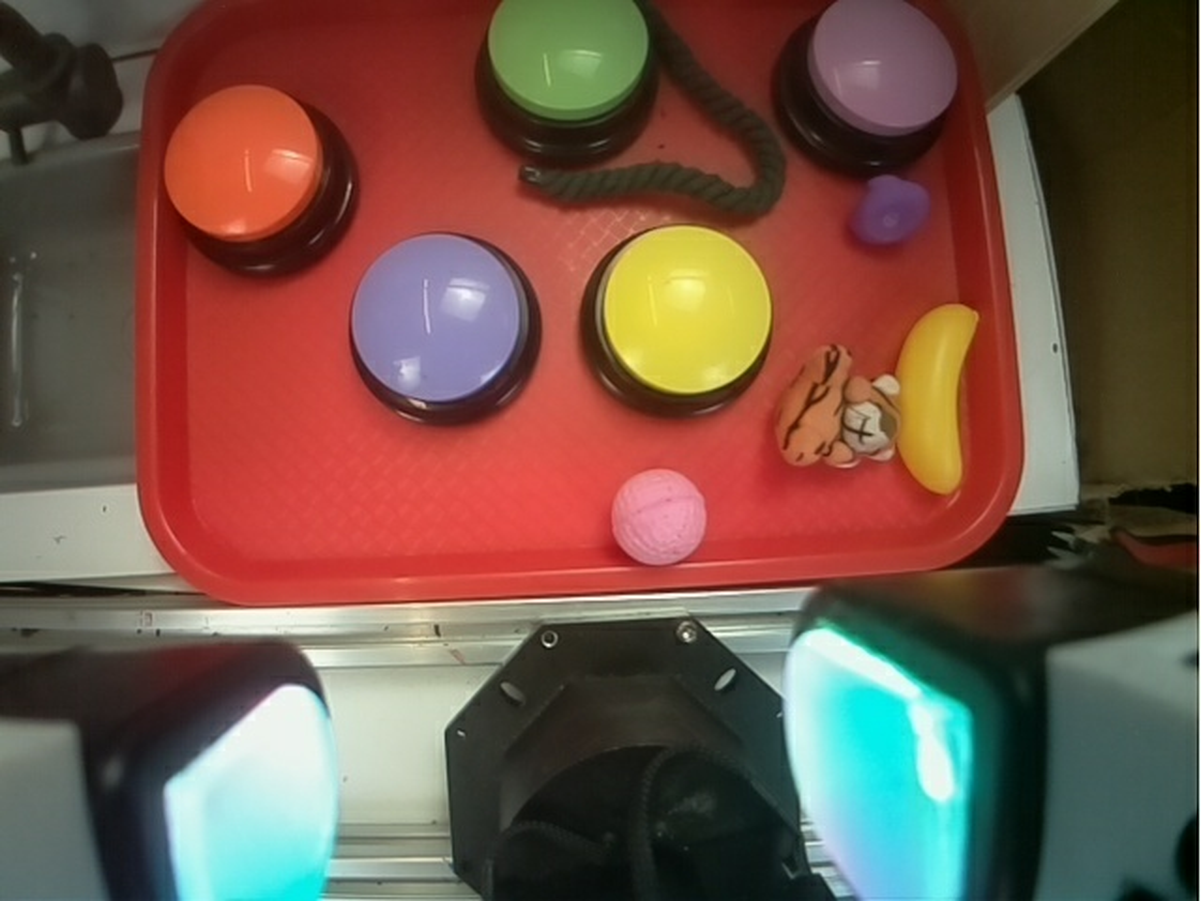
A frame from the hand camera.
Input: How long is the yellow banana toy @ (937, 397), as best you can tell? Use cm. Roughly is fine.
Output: 8
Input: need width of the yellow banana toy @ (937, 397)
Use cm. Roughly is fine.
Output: 3
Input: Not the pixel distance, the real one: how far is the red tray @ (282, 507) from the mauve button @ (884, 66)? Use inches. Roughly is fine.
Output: 13
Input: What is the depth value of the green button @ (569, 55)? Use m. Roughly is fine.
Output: 0.26
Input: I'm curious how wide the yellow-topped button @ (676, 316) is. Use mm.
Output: 71
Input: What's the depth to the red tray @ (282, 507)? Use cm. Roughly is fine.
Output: 28
